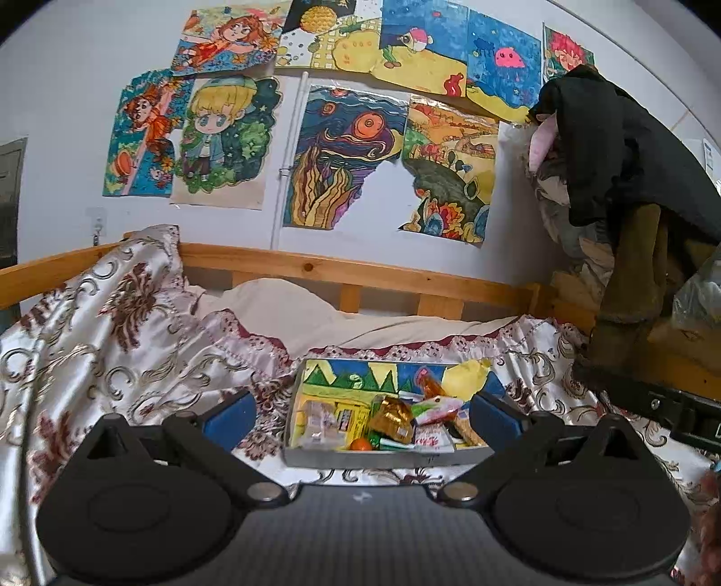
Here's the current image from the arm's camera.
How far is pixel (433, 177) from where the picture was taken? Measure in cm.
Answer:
79.3 cm
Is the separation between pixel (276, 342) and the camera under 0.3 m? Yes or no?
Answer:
No
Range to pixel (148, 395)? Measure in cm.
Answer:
39.7 cm
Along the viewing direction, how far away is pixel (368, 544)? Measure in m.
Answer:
0.046 m
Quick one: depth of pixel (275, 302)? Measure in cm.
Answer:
69.2 cm
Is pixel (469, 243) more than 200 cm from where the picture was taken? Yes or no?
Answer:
No
